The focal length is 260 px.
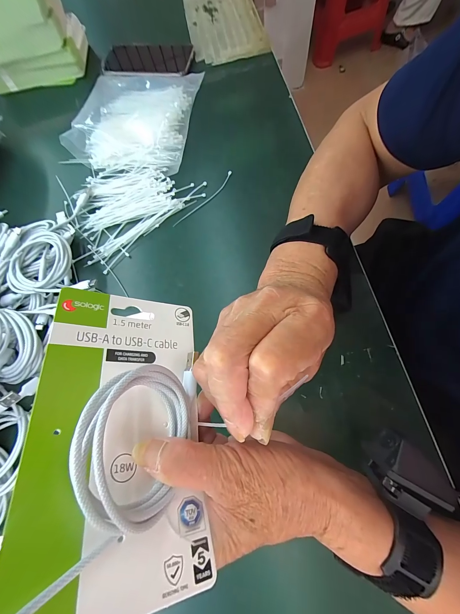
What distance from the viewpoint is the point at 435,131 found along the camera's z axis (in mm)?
229

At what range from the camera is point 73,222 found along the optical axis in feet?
1.207

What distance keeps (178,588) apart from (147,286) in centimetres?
27.9

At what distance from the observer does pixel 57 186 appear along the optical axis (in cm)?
39.9

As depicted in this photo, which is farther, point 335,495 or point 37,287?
point 37,287

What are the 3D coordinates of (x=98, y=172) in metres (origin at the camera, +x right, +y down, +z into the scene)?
(-0.198, -0.203, 0.384)

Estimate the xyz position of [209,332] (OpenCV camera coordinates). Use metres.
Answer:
(-0.025, 0.031, 0.316)

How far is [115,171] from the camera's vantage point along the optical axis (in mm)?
383

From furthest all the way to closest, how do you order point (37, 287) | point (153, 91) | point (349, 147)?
point (153, 91)
point (37, 287)
point (349, 147)

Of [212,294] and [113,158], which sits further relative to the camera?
[113,158]

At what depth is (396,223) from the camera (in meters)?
0.440

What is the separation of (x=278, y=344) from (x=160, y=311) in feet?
0.401

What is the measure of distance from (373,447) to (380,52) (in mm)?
1736

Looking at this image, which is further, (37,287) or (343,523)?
(37,287)

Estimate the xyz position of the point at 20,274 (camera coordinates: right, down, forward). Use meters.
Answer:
(-0.253, -0.039, 0.307)

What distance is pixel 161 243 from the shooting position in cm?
35.3

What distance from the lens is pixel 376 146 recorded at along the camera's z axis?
0.256 m

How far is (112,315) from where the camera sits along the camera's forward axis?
0.191m

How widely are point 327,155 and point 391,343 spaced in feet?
0.702

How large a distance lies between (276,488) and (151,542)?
0.075m

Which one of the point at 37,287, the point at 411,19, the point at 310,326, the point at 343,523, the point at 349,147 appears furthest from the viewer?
the point at 411,19

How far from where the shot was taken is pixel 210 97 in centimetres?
39.6

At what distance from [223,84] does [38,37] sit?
0.286 metres
